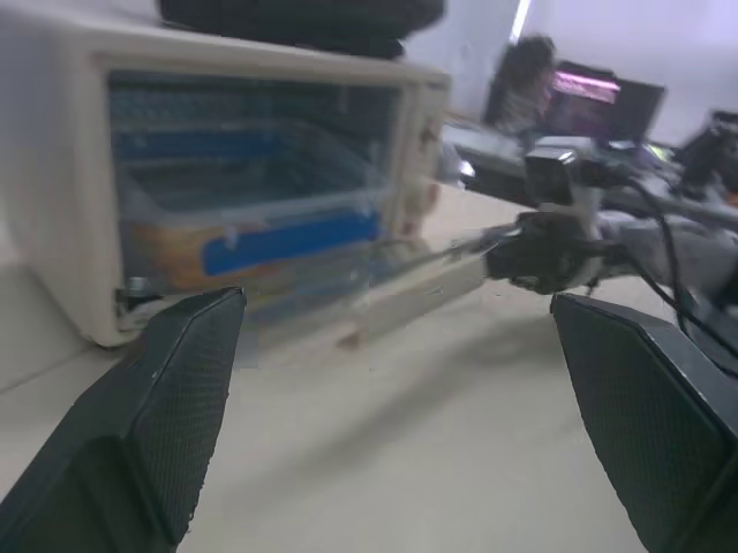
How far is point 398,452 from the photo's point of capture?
0.803 ft

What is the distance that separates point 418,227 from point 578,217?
167 mm

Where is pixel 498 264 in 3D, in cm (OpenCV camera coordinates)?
(9.4, -1.0, 32.9)

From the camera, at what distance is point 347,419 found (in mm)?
260

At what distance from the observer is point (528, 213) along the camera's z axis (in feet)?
1.15

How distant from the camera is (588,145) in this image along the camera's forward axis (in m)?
0.31

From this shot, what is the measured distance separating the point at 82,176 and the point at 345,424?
187 millimetres

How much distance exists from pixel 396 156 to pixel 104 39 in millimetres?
237

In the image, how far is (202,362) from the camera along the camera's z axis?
0.253 feet

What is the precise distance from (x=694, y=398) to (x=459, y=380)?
0.25 metres

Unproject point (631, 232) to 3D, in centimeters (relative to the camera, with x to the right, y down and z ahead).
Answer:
(20.3, -3.6, 34.8)

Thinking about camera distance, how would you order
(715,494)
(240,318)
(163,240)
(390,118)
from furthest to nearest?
(390,118) > (163,240) > (240,318) > (715,494)

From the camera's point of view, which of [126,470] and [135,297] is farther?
[135,297]

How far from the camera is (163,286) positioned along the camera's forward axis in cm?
27.4

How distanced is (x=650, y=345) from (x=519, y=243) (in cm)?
27.5

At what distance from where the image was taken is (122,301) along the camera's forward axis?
0.26m

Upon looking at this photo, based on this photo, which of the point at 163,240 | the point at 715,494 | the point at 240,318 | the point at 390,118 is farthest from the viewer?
the point at 390,118

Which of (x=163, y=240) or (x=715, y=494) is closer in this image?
(x=715, y=494)

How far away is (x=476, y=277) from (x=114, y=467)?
0.921ft

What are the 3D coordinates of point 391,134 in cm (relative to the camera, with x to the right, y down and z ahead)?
(1.9, -12.1, 37.8)

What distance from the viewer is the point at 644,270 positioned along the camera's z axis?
13.82 inches

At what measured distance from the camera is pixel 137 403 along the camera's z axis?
60 mm
